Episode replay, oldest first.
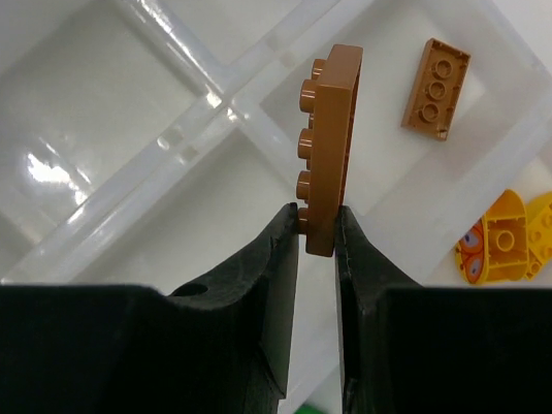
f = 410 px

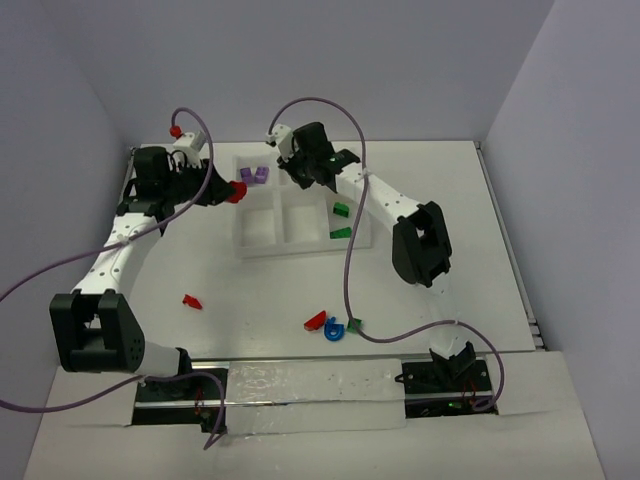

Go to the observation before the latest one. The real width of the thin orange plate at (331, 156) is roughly 15 millimeters.
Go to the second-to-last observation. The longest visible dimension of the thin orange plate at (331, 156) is 70 millimeters.
